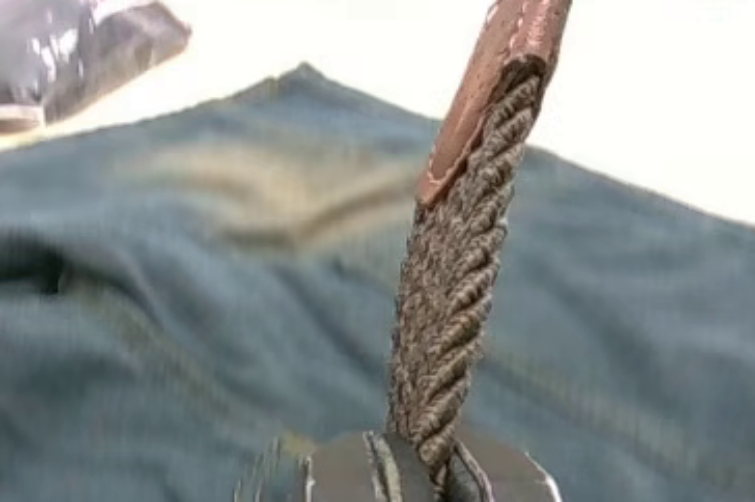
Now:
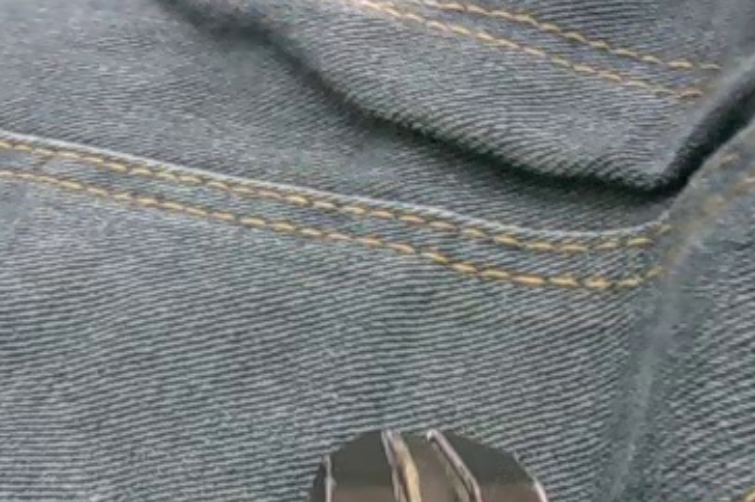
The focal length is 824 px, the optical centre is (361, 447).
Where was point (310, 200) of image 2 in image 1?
out of view
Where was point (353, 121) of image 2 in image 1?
out of view
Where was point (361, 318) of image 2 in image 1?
out of view
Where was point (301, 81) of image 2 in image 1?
out of view
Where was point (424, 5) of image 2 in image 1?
out of view
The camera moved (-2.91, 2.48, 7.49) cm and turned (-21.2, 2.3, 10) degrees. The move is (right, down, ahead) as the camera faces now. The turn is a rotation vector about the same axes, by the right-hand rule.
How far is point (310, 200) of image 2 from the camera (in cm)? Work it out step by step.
Same point in image 1: out of view, so can't triangulate
Depth by eye ≈ 12.2 cm
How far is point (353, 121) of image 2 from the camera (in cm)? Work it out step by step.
Same point in image 1: out of view, so can't triangulate
Depth by eye ≈ 12.6 cm
